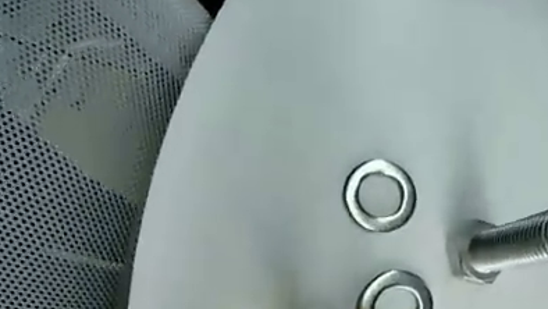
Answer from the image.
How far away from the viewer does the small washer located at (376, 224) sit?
0.136 m or so.

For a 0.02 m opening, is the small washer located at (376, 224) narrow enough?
No

